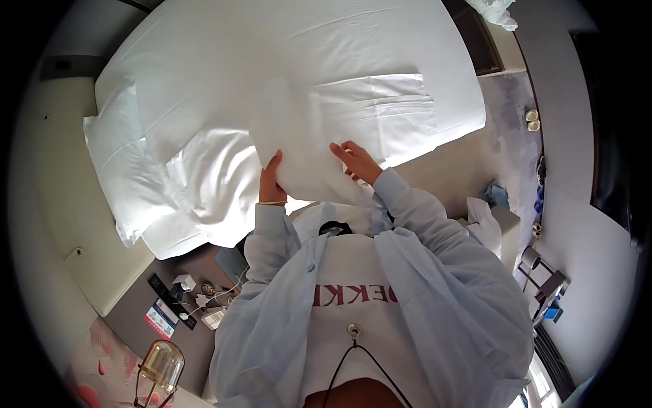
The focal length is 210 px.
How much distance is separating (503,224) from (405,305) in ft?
4.201

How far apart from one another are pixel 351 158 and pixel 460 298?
1.058 feet

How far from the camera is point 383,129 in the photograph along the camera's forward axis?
691mm

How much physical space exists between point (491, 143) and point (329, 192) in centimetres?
163.0

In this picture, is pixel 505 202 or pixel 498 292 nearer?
pixel 498 292

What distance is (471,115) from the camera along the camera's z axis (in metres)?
0.683

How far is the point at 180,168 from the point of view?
0.702 meters

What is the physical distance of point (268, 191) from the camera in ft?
1.293

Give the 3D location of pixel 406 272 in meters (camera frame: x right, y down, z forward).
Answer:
(0.090, 0.082, 0.214)

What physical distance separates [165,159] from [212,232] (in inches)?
15.16

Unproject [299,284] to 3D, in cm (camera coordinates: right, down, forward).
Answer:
(-3.4, 10.5, 24.2)

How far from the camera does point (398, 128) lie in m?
0.688

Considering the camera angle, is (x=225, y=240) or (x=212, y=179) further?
(x=225, y=240)

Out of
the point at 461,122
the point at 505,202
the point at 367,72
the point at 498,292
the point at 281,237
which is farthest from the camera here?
the point at 505,202

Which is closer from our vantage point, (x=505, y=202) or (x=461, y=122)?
(x=461, y=122)

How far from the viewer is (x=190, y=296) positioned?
3.262ft

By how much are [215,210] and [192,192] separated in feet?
0.442

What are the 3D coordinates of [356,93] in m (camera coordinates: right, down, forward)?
(0.100, -0.364, 0.645)

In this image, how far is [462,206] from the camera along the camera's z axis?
1.359 m

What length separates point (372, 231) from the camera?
1.443 feet

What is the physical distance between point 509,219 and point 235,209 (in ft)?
5.196

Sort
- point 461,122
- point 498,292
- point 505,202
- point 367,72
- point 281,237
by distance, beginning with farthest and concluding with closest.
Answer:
point 505,202 > point 461,122 > point 367,72 > point 281,237 > point 498,292

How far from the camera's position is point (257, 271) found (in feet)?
1.221
